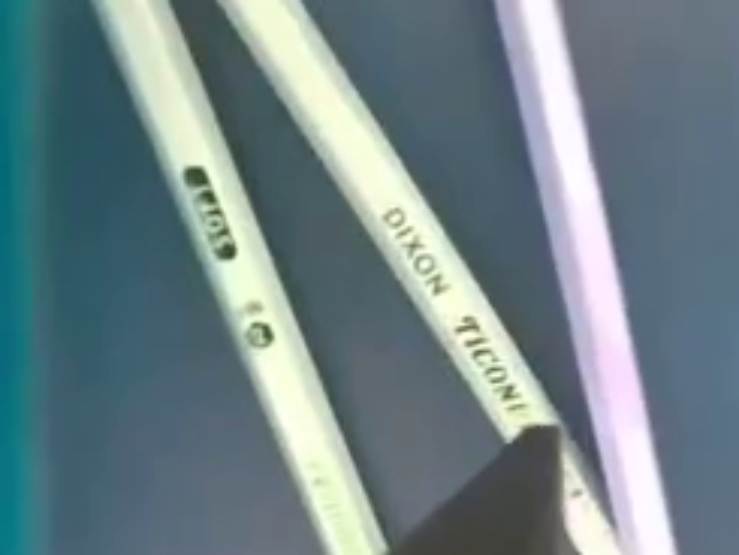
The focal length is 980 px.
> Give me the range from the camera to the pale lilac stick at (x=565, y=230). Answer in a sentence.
The pale lilac stick at (x=565, y=230) has a depth from the camera of 11.6 centimetres.
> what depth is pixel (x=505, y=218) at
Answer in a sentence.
In this image, the depth of pixel (x=505, y=218) is roughly 12.3 centimetres.
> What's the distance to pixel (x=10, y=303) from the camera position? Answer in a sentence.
In camera coordinates, pixel (x=10, y=303) has a depth of 12.7 centimetres.
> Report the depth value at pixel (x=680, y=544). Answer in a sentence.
Relative to the camera, pixel (x=680, y=544) sits at a depth of 13.6 centimetres.
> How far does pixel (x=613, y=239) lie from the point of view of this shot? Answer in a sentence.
Pixel (x=613, y=239) is at a depth of 12.3 centimetres.
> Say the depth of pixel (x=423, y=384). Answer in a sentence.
From where the picture was taken, pixel (x=423, y=384) is about 12.9 centimetres away.
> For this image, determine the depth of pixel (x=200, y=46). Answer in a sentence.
Pixel (x=200, y=46) lies at roughly 11.8 centimetres from the camera.
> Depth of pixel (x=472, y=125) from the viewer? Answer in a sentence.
Pixel (x=472, y=125) is at a depth of 12.0 centimetres.
